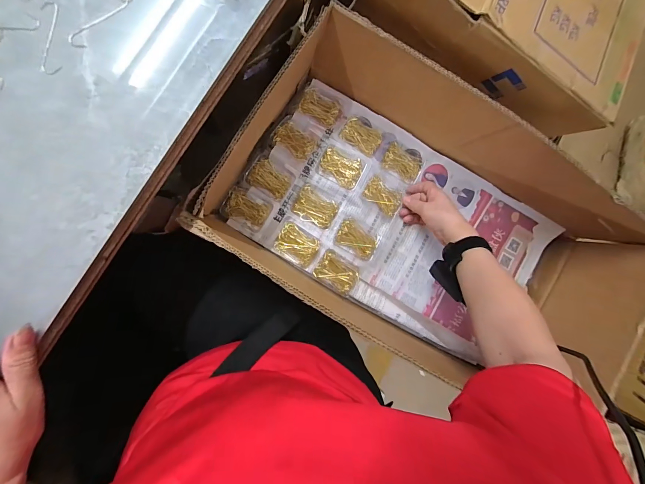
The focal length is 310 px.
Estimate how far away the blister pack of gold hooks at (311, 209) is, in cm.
55.2
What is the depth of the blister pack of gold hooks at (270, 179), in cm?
55.0
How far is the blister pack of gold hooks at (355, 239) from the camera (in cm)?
54.9
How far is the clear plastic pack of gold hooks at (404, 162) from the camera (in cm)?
56.9
